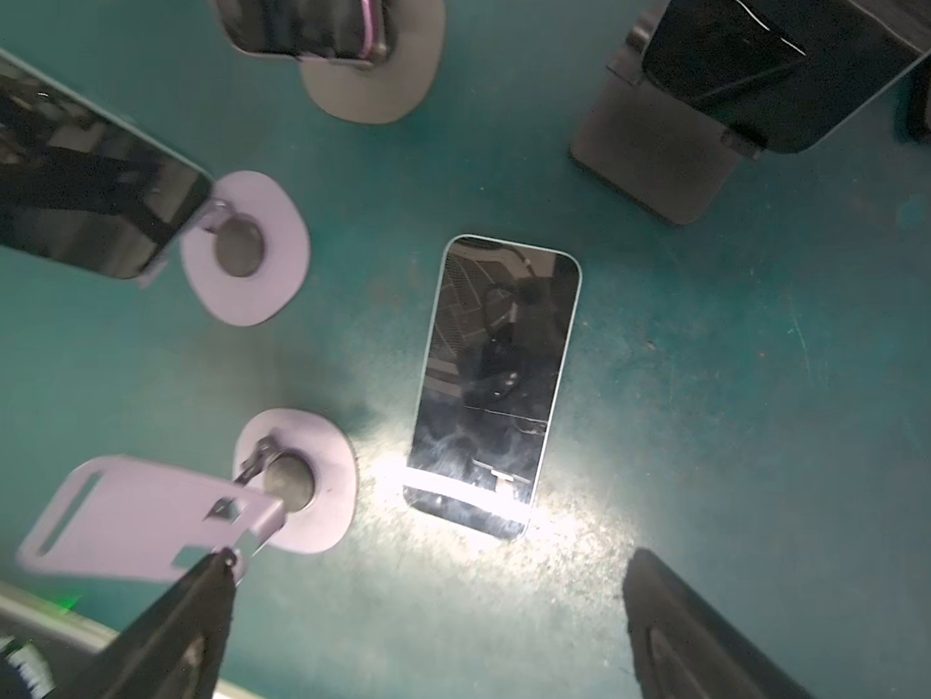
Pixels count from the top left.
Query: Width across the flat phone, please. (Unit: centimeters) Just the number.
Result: 7.1
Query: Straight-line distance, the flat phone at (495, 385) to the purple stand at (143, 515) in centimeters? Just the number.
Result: 16.8
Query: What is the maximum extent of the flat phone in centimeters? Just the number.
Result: 14.7
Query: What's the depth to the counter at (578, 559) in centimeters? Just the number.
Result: 23.5
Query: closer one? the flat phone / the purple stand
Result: purple stand
